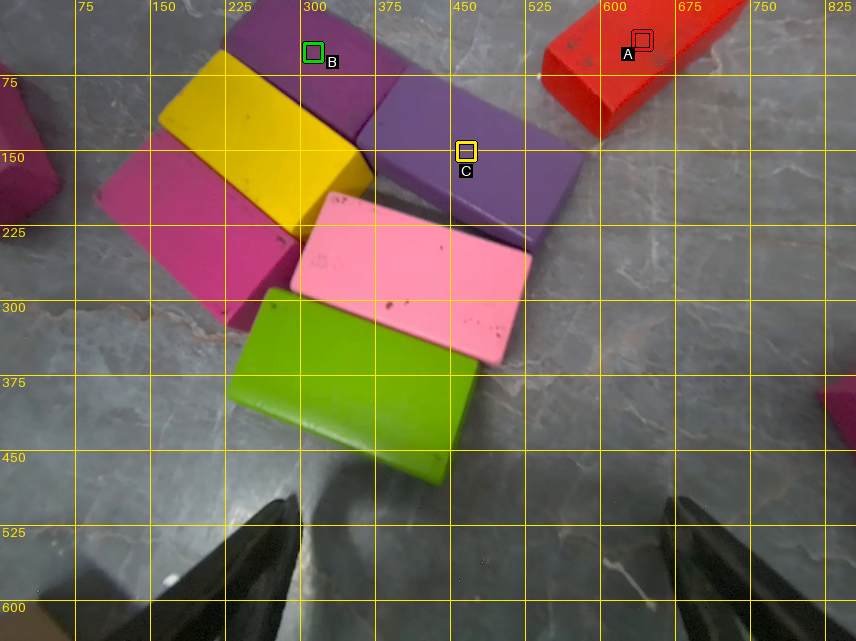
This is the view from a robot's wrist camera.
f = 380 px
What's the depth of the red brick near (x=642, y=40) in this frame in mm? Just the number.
112
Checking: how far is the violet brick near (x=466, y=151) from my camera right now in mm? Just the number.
108
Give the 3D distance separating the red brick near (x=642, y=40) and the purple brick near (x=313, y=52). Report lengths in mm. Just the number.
101
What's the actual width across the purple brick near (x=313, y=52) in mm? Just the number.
29
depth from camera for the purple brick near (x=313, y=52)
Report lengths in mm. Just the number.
120
